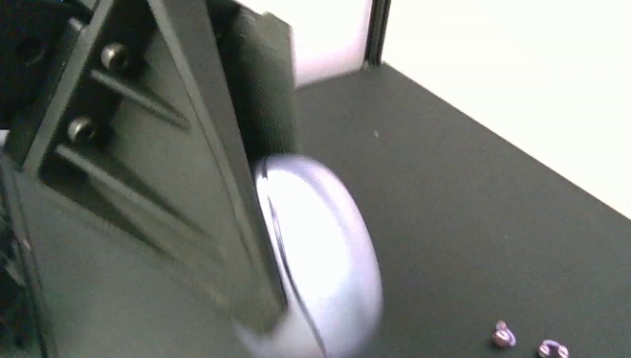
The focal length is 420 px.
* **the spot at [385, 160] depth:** 66 cm
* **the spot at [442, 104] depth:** 80 cm
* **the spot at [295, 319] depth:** 11 cm
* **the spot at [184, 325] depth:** 43 cm
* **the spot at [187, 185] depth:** 10 cm
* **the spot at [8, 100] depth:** 10 cm
